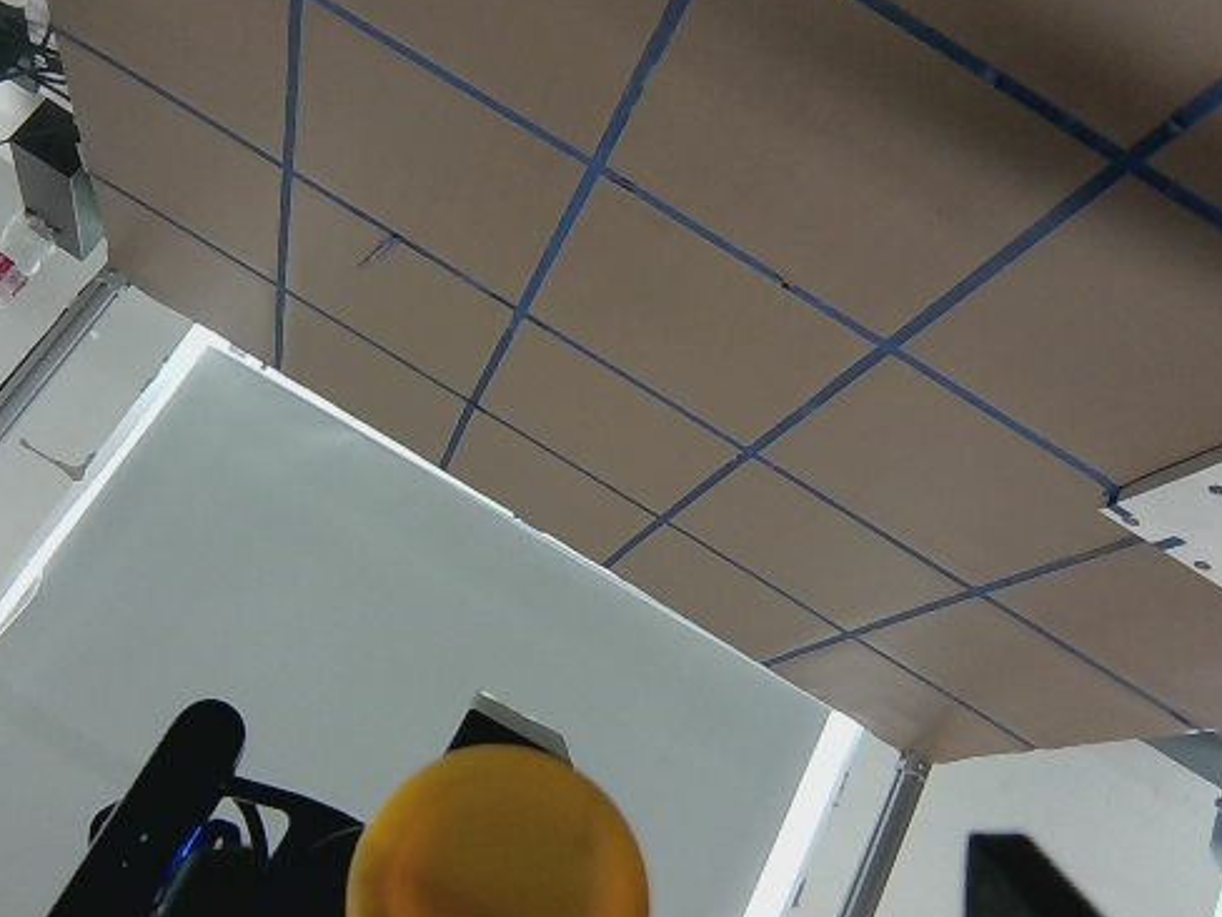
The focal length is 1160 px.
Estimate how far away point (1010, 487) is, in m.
0.882
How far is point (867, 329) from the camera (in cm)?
80.7
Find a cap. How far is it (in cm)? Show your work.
Pixel: (497, 895)
Endpoints: (346, 895), (649, 895)
Size in pixels = 649 - 346 = 303 px
True size ~ 4.1 cm
Distance from the camera = focal length * true size / size in pixels = 1160 * 4.1 / 303 = 15.7 cm
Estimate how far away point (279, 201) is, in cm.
107.4
